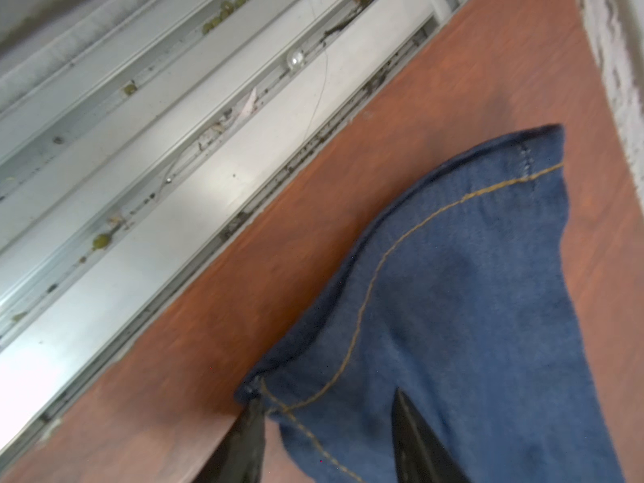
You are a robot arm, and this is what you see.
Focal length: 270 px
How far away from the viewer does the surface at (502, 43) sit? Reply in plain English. The depth is 0.132 m.
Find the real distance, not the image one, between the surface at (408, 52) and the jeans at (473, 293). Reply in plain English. Estimated: 0.110 m.
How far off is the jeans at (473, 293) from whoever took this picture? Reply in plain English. Estimated at 0.117 m.
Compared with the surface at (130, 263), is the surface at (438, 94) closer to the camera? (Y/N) N.
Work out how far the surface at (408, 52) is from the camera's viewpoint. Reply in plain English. 0.131 m from the camera.
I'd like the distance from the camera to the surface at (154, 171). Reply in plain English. 0.101 m or so.
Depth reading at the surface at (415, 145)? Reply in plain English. It's 0.116 m away.
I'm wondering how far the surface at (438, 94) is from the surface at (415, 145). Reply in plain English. roughly 0.025 m
